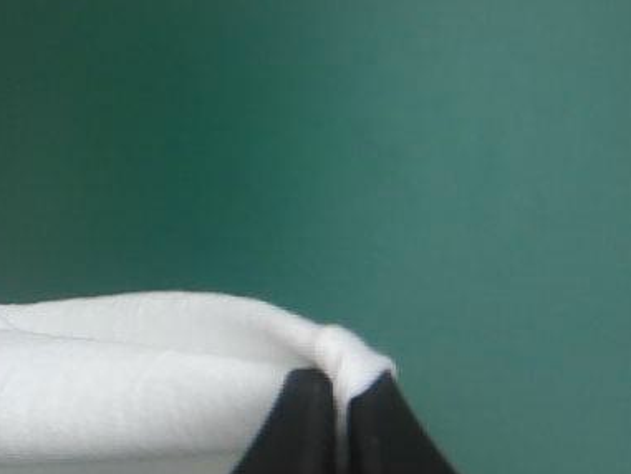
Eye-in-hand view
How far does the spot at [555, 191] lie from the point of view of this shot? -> roughly 0.482 m
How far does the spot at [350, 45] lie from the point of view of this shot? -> roughly 0.537 m
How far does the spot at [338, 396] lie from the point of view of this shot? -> roughly 0.108 m
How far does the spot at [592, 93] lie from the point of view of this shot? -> roughly 0.500 m
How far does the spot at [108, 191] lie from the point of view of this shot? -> roughly 0.523 m
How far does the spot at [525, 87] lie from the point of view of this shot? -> roughly 0.508 m
